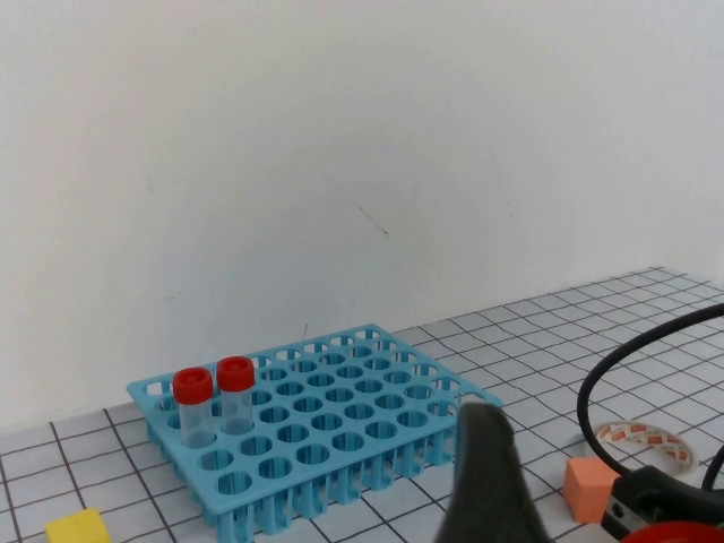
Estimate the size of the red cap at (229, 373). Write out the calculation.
Real size ≈ 2.9 cm
Edges: (216, 373), (253, 373)
Apparent size = 253 - 216 = 37 px
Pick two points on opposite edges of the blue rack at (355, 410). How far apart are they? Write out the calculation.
Real size ≈ 28.0 cm
Edges: (173, 466), (483, 391)
Apparent size = √((483 - 173)² + (466 - 391)²) = 319 px
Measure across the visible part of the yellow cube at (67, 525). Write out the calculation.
Real size ≈ 4.1 cm
Edges: (46, 525), (104, 525)
Apparent size = 104 - 46 = 58 px
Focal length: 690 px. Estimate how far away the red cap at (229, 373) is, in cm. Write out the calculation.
Distance = focal length · real size / apparent size = 690 · 2.9 / 37 = 54.1 cm
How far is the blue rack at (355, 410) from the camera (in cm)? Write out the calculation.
Distance = focal length · real size / apparent size = 690 · 28.0 / 319 = 60.6 cm
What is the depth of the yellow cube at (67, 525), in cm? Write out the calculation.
Distance = focal length · real size / apparent size = 690 · 4.1 / 58 = 48.8 cm
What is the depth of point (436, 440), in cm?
60.7
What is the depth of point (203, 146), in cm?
66.8
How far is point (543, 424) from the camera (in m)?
0.690
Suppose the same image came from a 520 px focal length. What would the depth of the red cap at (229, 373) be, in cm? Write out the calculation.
Distance = focal length · real size / apparent size = 520 · 2.9 / 37 = 40.8 cm
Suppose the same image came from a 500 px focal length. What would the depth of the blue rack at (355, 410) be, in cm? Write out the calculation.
Distance = focal length · real size / apparent size = 500 · 28.0 / 319 = 43.9 cm
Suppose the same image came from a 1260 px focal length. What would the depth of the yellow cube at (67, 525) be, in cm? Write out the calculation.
Distance = focal length · real size / apparent size = 1260 · 4.1 / 58 = 89.1 cm
